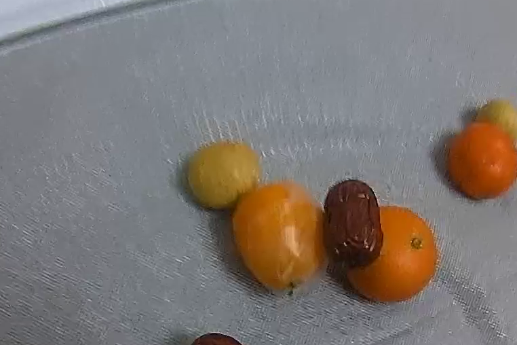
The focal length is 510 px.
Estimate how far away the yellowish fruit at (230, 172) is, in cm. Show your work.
Actual span: about 2.9 cm
Edge pixels: (188, 181), (259, 167)
Span in the image = sqrt((259 - 188)^2 + (181 - 167)^2) = 72 px
Distance from the camera = focal length * actual span / span in the image = 510 * 2.9 / 72 = 20.5 cm
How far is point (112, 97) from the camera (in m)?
0.219
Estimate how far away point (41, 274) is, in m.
0.184
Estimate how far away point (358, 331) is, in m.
0.190
